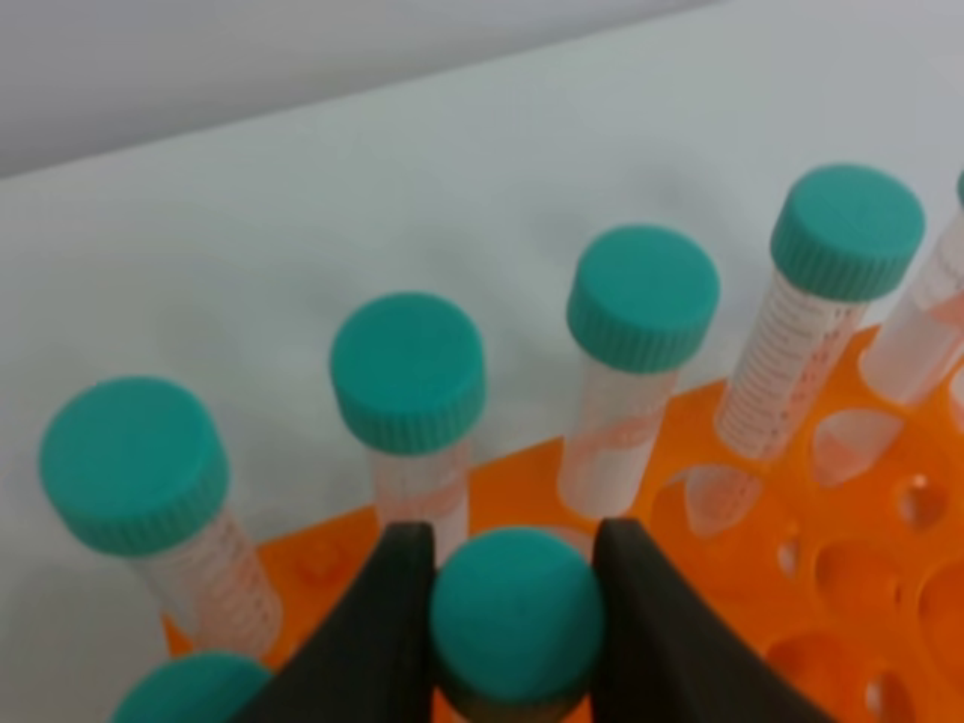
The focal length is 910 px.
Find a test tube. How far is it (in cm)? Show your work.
Location: (515, 621)
Endpoints: (430, 625), (603, 625)
Apparent size = 603 - 430 = 173 px
Actual size ~ 2.0 cm
Depth = focal length * actual size / apparent size = 910 * 2.0 / 173 = 10.5 cm
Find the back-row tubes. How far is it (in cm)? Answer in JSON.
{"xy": [408, 378], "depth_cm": 11.1}
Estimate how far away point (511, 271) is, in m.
0.272
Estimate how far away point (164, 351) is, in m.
0.253
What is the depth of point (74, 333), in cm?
25.6
